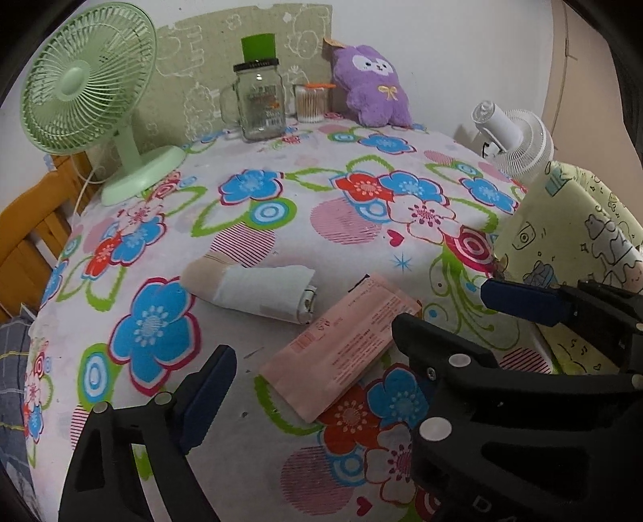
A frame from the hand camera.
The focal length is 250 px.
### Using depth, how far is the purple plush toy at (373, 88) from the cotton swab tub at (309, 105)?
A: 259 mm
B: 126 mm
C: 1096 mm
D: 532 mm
B

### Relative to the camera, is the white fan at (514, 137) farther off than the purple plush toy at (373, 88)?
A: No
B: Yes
B

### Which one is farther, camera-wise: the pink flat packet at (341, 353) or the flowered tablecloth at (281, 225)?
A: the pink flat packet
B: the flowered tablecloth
B

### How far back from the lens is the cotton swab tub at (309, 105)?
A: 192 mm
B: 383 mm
B

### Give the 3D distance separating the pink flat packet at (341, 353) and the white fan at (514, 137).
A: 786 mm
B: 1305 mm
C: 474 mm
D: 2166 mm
A

